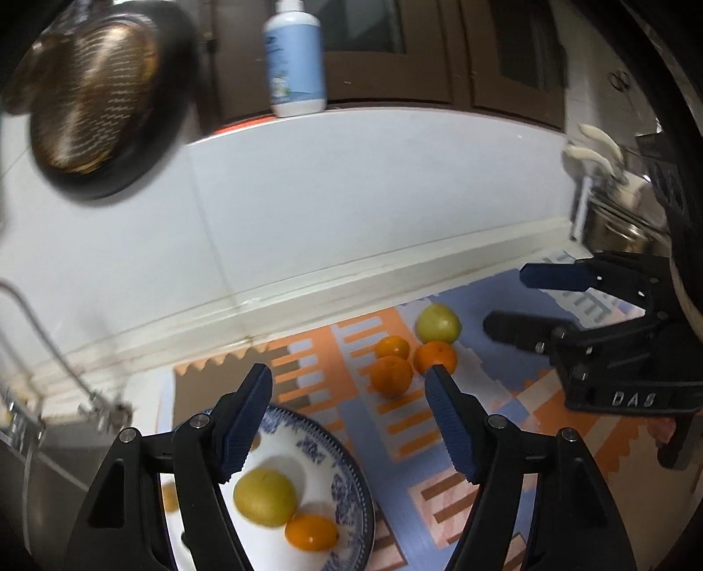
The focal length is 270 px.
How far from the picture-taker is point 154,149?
0.577ft

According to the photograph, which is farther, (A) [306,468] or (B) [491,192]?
(B) [491,192]

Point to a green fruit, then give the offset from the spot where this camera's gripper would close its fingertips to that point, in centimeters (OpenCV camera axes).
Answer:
(438, 324), offset (9.3, -0.8, 13.7)

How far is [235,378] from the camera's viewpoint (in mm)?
277

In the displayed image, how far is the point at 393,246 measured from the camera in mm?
351

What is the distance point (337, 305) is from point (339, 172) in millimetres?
166

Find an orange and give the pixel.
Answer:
[312, 532]

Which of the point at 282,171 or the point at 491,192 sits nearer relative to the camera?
the point at 282,171

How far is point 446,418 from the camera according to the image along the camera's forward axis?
0.086m

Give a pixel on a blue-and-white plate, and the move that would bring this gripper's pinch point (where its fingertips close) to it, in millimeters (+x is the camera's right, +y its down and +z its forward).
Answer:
[346,478], offset (-1, 105, 45)

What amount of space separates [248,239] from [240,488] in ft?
0.798

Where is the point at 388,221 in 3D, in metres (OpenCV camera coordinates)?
(0.050, -0.097, 0.328)

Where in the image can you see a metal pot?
[623,229]

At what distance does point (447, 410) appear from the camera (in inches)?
3.38

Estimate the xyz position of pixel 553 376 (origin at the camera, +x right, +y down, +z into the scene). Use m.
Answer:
(0.229, 0.087, 0.229)

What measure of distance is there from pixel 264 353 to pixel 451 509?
0.255 metres

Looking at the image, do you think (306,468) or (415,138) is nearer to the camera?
(306,468)

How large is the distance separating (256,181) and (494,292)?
344 mm

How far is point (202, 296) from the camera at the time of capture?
0.295 meters

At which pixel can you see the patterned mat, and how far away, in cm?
(531, 399), 21.4 cm

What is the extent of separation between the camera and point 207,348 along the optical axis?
314mm

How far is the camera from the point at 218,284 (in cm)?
29.5

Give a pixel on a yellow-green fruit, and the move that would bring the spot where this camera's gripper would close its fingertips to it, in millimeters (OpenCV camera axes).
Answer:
[264,496], offset (-56, 99, 9)
